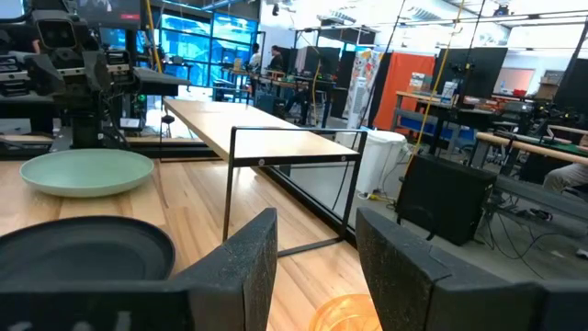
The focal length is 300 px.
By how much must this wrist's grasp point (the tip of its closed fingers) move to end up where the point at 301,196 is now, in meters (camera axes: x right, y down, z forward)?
(0.010, 0.039, 0.496)

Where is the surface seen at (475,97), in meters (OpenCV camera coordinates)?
(1.650, -0.636, 2.651)

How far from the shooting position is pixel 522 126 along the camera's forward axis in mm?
2613

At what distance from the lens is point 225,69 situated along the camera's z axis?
183.25 inches

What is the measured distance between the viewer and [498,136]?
2336 mm

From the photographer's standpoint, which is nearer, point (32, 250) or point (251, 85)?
point (32, 250)

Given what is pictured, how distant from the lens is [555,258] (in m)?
2.325

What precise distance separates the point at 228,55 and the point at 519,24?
436.1cm

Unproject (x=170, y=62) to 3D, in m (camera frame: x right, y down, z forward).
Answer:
(-1.808, -1.566, 4.429)

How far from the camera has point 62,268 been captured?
31.9 centimetres

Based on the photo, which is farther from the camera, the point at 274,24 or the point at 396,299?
the point at 274,24

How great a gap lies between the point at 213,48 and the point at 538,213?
455.6 cm

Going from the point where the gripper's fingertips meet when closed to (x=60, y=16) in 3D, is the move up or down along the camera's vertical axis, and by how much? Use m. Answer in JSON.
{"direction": "up", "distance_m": 0.253}

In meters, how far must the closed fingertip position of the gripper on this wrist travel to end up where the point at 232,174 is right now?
0.240

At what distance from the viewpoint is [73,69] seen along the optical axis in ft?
1.565

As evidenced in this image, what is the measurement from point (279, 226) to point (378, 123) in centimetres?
518.1

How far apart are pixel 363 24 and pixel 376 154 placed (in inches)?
122.22

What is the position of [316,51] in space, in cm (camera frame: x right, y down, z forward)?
(40.4, -188.8, 481.0)

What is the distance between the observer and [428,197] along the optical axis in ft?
7.857

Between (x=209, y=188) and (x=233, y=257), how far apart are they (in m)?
0.552

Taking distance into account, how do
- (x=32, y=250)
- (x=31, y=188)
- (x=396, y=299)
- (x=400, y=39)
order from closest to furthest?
(x=396, y=299)
(x=32, y=250)
(x=31, y=188)
(x=400, y=39)

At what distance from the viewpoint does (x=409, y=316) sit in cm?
6.9

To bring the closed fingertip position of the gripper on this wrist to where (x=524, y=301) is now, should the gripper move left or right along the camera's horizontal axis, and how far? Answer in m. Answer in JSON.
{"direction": "right", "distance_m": 0.021}

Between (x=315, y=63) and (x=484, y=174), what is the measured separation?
336.1 cm

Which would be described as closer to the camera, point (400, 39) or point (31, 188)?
point (31, 188)

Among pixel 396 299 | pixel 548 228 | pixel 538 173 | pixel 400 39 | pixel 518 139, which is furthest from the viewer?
pixel 400 39

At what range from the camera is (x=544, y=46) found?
13.323 ft
